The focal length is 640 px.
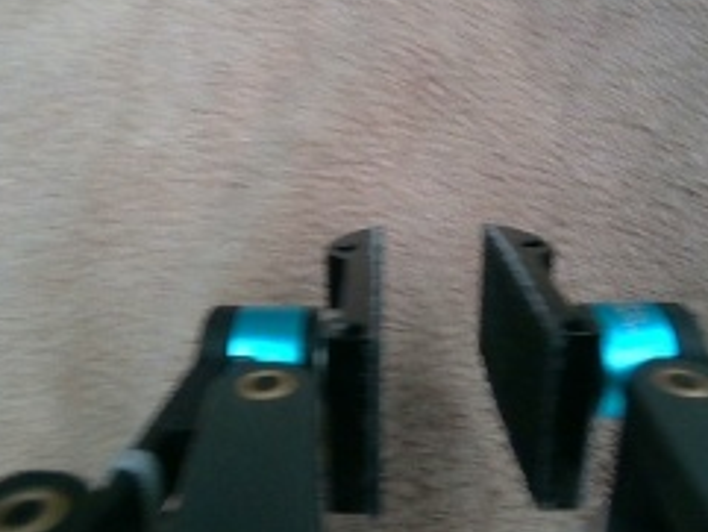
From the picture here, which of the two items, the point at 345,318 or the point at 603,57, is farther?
the point at 603,57

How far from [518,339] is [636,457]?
0.85 inches

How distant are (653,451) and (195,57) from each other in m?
0.158

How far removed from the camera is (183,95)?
0.174 meters

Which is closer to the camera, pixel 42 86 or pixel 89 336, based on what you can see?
pixel 89 336

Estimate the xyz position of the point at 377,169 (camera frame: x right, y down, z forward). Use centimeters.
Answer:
(0.6, -2.4, 15.9)

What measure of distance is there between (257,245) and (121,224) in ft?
0.104

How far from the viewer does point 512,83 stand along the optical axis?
161mm

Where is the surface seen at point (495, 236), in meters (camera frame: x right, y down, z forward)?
(0.021, -0.004, 0.096)

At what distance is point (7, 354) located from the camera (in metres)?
0.122

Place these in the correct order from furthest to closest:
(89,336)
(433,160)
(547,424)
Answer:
(433,160)
(89,336)
(547,424)

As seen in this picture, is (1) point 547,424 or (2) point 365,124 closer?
(1) point 547,424

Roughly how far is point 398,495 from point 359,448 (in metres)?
0.030

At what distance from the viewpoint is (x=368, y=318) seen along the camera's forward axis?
7.7 centimetres

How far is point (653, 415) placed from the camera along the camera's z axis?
62 millimetres

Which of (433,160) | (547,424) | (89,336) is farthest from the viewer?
(433,160)

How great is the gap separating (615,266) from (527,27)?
0.243 ft

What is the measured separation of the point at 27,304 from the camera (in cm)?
12.9

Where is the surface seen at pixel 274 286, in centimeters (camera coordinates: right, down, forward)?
(-1.7, 0.5, 14.2)

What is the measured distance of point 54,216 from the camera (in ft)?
0.471

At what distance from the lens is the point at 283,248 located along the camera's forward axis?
0.494ft

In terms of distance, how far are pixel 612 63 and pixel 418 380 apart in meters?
0.100

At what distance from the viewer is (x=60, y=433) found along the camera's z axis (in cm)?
11.2
